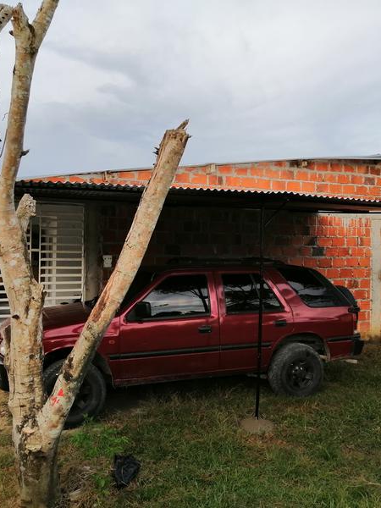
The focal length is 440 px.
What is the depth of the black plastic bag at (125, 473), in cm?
346.9
